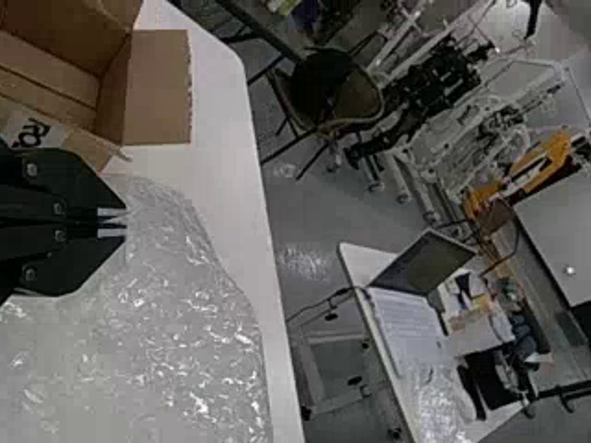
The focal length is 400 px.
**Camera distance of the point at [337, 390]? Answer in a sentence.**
The range from the camera to the point at [337, 390] is 1.92 m.

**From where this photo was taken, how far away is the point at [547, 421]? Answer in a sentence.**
The depth of the point at [547, 421] is 4.32 m.

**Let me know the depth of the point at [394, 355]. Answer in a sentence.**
In camera coordinates, the point at [394, 355] has a depth of 1.03 m.

